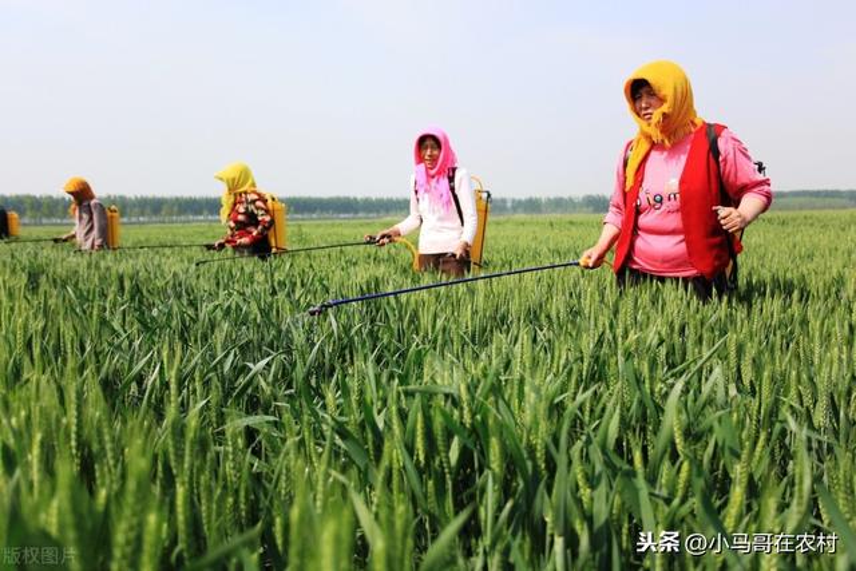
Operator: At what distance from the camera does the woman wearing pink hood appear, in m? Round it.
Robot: I'd estimate 4.3 meters.
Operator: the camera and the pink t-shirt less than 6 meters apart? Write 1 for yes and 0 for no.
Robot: 1
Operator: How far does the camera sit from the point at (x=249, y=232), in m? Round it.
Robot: 5.3 meters or so.
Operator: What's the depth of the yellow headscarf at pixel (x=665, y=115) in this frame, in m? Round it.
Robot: The camera is 2.9 meters from the yellow headscarf at pixel (x=665, y=115).
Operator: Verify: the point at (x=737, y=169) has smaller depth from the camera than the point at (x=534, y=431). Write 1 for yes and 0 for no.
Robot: 0
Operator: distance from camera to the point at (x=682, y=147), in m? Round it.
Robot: It's about 3.0 meters away.
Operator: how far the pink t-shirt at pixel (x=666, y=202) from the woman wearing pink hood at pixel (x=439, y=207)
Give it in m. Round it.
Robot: roughly 1.5 meters
